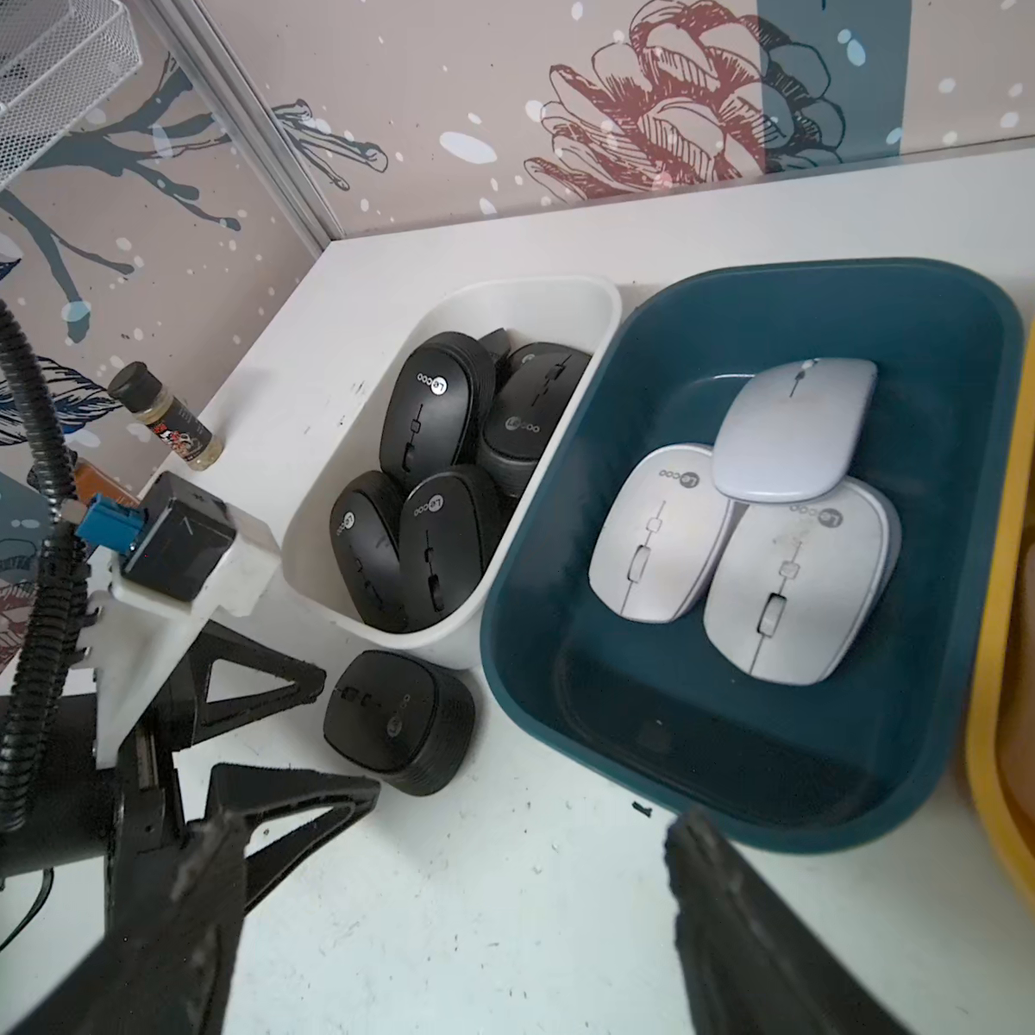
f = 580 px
On a mirror-reversed display of this view, which side of the white mice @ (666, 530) would the black mouse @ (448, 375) show up on, right or left?
=> right
Should a gripper that must stay clear of the black mouse avoid moving left from the white mice, as seen by the camera?
=> yes
Would cropping away the left half of this picture keep the part of the blue bin @ (810, 767) in view?
=> yes
